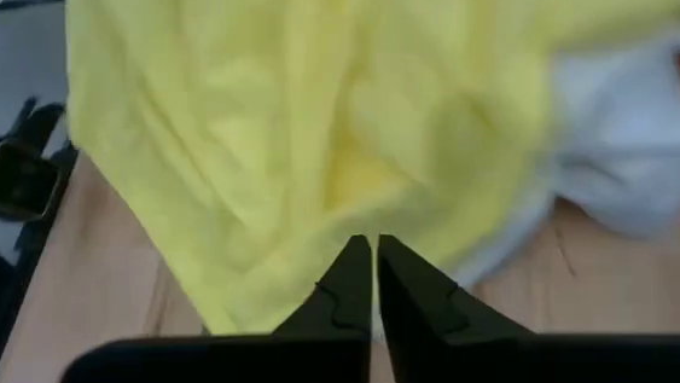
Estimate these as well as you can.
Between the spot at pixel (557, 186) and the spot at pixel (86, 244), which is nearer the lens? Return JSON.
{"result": "spot at pixel (557, 186)"}
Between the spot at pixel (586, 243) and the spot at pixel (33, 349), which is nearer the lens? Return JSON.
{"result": "spot at pixel (586, 243)"}
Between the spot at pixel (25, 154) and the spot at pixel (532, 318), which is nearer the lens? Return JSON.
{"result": "spot at pixel (532, 318)"}
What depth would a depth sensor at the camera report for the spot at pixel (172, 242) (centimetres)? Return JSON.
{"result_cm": 23.3}
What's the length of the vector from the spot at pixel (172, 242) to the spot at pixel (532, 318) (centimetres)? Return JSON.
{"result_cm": 20.0}
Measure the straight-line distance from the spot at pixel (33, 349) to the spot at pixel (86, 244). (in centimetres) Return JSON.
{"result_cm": 6.8}
